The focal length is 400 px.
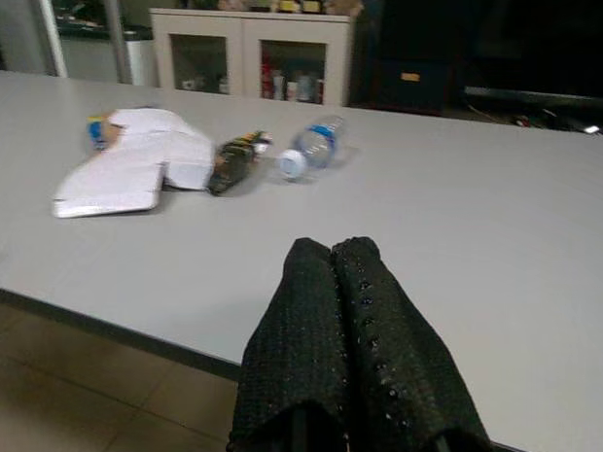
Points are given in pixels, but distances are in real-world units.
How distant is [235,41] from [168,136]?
3.157 feet

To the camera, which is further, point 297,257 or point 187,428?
point 187,428

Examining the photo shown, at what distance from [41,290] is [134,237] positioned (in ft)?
0.252

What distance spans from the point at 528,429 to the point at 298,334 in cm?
18.8

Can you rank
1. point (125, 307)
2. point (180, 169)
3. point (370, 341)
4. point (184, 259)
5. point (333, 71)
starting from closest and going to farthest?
1. point (370, 341)
2. point (125, 307)
3. point (184, 259)
4. point (180, 169)
5. point (333, 71)

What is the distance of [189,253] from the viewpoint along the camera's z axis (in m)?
0.301

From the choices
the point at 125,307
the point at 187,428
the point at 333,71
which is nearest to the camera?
the point at 125,307

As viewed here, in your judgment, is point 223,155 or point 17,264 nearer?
point 17,264

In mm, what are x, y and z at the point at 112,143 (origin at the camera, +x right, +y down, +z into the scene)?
(-225, -98, 462)

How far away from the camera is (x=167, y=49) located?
1355 mm

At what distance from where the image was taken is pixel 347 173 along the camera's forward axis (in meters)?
0.467

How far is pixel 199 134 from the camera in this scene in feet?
1.610

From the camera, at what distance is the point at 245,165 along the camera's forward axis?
41.9 cm

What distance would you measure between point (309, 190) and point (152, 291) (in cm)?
20.8

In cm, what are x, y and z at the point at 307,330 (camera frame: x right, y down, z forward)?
(0.1, 1.6, 6.1)

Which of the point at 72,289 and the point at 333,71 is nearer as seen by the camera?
the point at 72,289

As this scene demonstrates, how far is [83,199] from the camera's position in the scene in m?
0.354

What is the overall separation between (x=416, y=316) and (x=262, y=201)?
0.329 m

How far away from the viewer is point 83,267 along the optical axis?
279 millimetres

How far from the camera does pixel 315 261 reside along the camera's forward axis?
3.09 inches

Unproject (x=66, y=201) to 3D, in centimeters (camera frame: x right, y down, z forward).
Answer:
(-21.3, -2.2, 35.3)

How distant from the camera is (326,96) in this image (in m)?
1.284

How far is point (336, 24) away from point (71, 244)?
3.650 ft
